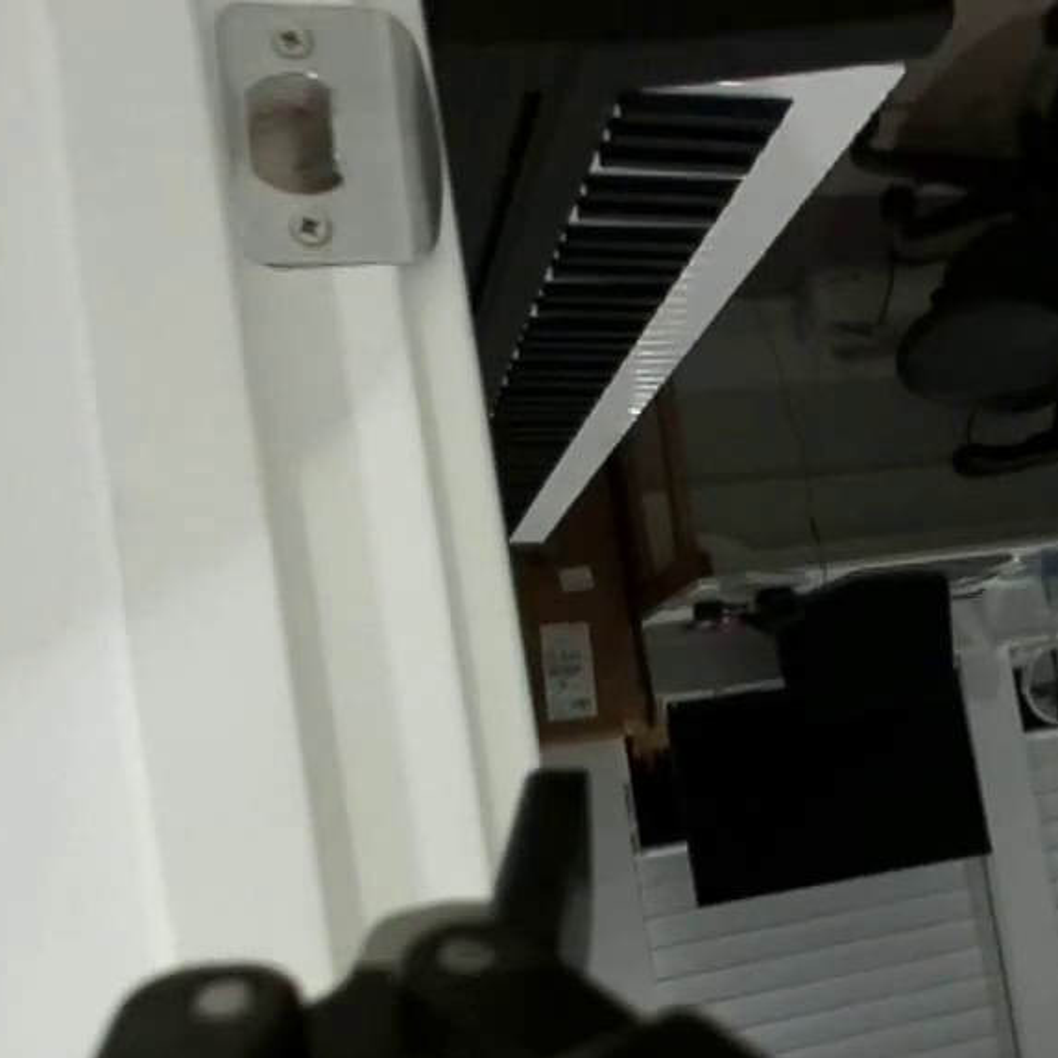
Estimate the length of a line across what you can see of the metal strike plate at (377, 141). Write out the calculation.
Real size ≈ 4.3 cm
Opposite edges: (226, 139), (436, 125)
Size in the image = √((436 - 226)² + (139 - 125)²) = 210 px
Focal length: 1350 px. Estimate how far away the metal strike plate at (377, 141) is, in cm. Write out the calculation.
Distance from the camera = focal length · real size / size in the image = 1350 · 4.3 / 210 = 27.6 cm
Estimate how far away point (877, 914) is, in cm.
352.2
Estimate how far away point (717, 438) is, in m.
3.066
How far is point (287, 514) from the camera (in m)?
0.266
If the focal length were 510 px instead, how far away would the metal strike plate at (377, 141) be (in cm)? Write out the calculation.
Distance from the camera = focal length · real size / size in the image = 510 · 4.3 / 210 = 10.4 cm
